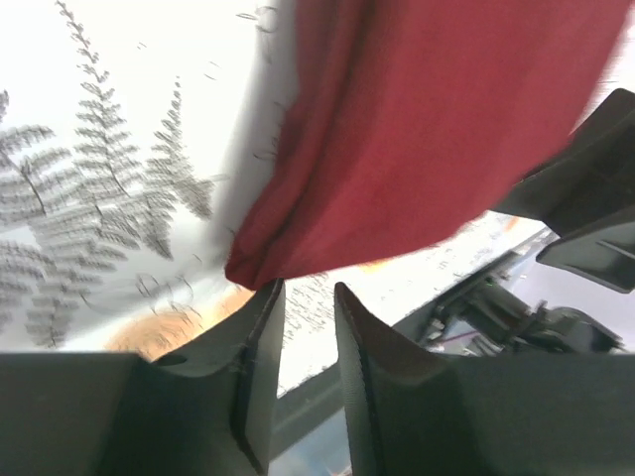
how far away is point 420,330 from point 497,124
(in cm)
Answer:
30.5cm
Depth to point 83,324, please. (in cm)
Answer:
12.7cm
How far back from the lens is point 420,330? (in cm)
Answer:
45.2cm
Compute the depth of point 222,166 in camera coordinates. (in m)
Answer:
0.127m
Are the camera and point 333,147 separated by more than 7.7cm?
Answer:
Yep
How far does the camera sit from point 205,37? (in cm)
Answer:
9.9cm
